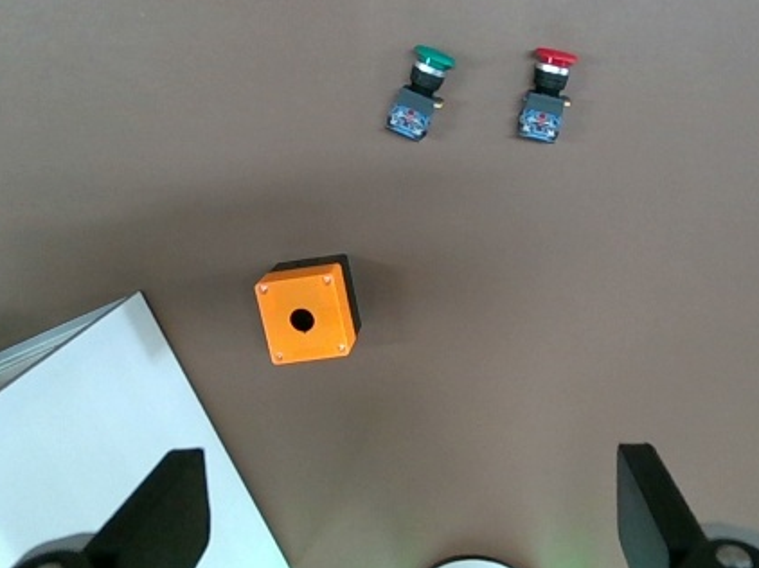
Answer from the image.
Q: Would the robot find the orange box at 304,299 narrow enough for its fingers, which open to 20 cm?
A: yes
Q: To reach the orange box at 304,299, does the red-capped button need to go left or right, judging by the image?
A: left
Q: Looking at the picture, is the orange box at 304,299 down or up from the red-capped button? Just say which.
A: down
